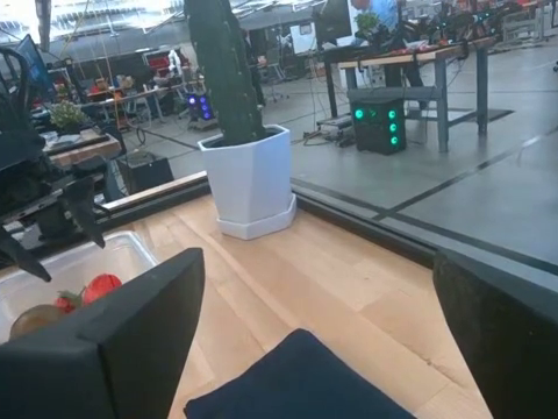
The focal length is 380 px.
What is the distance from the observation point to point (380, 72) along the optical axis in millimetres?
2984

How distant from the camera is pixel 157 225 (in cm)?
69.7

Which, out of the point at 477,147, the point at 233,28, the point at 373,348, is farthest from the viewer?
the point at 477,147

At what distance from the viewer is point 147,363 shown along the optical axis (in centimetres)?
7.1

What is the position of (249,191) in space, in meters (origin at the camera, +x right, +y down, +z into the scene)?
(-0.041, -0.025, 0.527)

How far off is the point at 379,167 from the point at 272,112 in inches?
56.88

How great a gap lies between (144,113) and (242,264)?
11.954 ft

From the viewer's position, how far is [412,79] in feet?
8.991

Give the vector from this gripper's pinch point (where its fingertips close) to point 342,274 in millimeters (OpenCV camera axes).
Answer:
(60, 56, 325)

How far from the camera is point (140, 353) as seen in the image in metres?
0.068

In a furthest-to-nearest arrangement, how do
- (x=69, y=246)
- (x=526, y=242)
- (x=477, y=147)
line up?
(x=477, y=147)
(x=526, y=242)
(x=69, y=246)

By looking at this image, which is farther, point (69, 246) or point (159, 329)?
point (69, 246)

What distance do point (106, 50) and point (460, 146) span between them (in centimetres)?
311.4

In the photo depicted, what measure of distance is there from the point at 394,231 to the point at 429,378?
0.203 metres

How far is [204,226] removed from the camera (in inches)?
25.46

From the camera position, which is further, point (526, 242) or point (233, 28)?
point (526, 242)

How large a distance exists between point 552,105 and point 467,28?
1.126 meters

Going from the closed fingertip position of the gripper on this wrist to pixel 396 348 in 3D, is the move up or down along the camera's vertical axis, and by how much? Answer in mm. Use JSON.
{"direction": "down", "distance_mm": 100}

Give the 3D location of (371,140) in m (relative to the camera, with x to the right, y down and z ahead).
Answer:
(0.732, -0.547, 2.967)

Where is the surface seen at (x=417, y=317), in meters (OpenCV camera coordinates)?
(0.129, 0.100, 0.347)

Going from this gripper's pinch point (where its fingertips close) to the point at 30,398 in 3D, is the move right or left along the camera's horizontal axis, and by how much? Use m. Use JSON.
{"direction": "left", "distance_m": 0.042}

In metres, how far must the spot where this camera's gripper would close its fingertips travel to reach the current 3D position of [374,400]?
0.201

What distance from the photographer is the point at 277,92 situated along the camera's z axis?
389.8 centimetres

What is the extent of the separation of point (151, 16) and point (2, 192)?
142.99 inches

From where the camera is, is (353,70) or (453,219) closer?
(453,219)

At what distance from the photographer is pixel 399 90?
2747 millimetres

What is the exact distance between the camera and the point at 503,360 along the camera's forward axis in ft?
0.257
